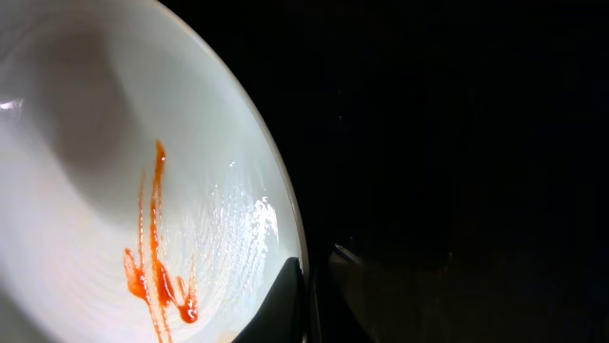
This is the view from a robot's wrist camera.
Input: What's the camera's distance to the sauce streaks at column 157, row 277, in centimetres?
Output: It's roughly 12.5 centimetres from the lens.
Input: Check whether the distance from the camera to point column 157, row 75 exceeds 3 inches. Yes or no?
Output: yes
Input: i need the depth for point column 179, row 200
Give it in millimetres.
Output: 118 millimetres, roughly.
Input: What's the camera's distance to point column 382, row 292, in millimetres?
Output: About 113 millimetres.
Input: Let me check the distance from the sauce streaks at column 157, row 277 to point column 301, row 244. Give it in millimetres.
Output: Just about 65 millimetres.
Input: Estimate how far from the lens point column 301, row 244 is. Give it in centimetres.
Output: Somewhere near 10.6 centimetres.
